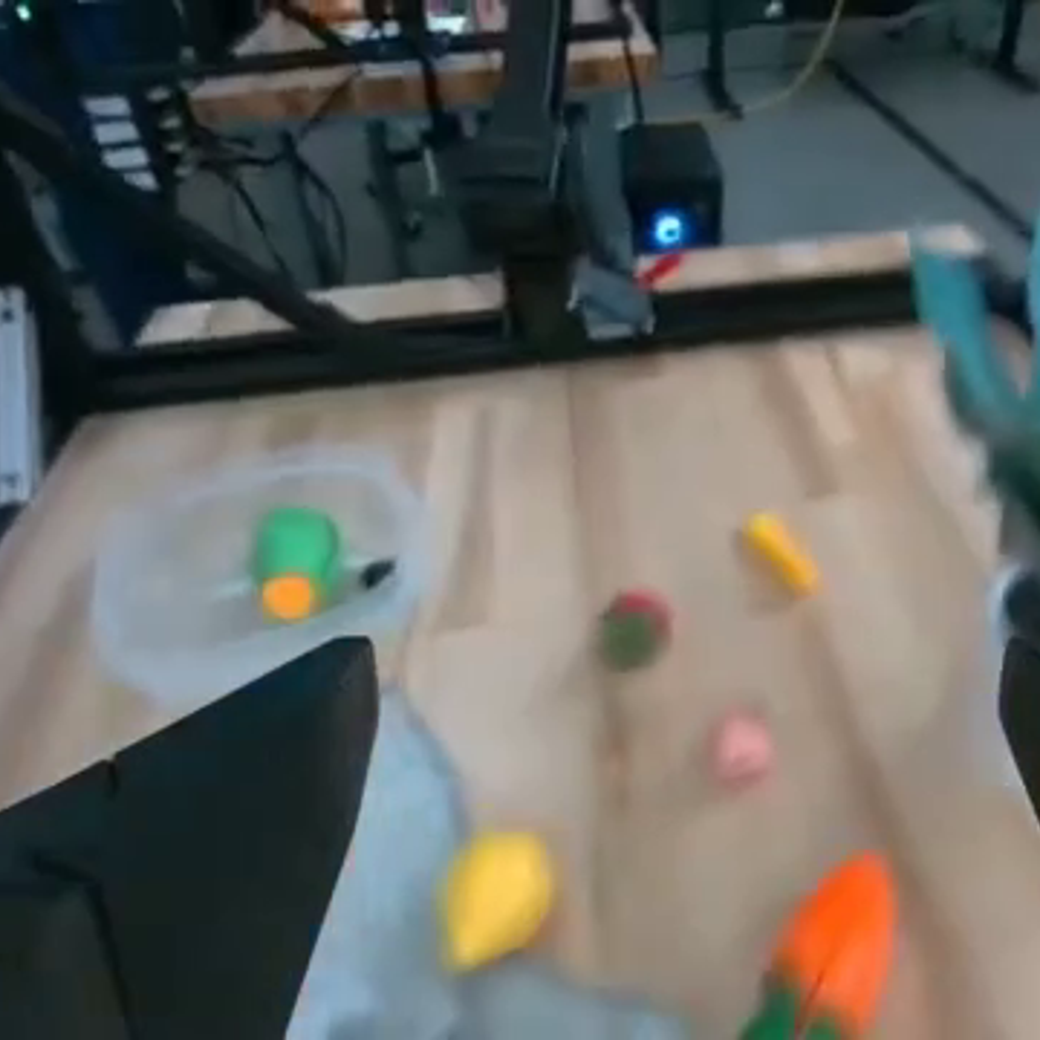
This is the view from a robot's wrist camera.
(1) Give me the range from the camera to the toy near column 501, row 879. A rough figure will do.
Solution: 35 centimeters
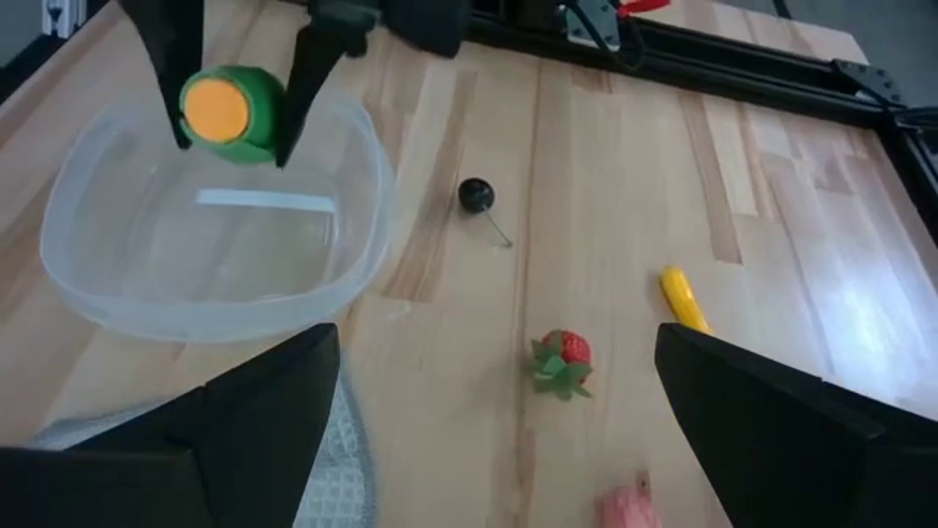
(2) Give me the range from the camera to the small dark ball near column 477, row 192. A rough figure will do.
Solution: 33 centimeters
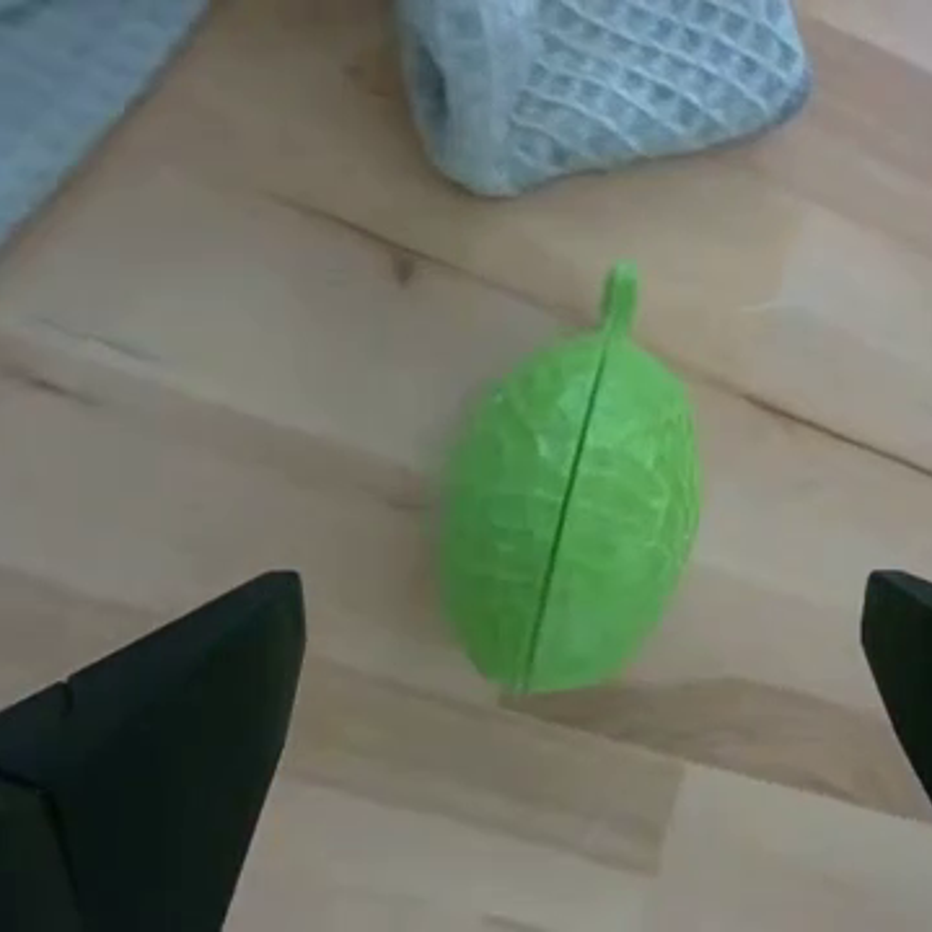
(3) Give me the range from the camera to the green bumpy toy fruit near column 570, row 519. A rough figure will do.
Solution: 14 centimeters
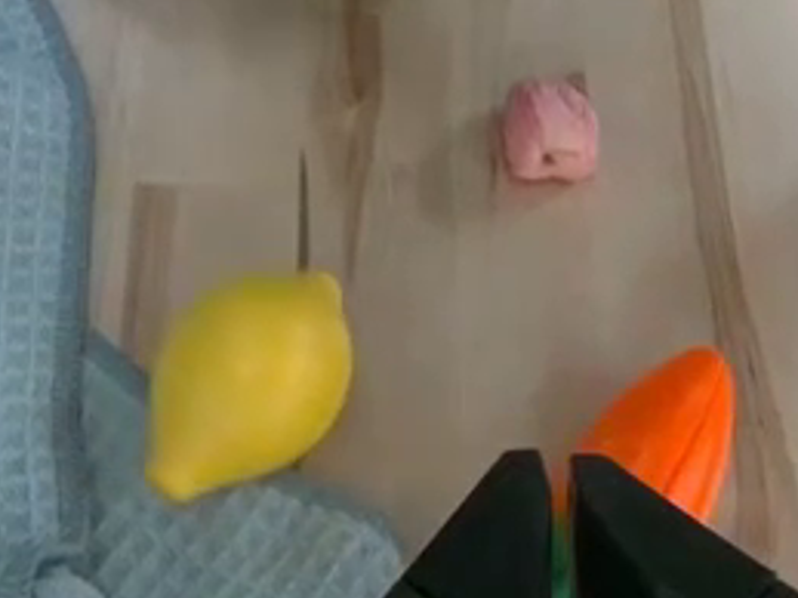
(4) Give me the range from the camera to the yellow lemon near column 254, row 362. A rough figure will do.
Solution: 22 centimeters
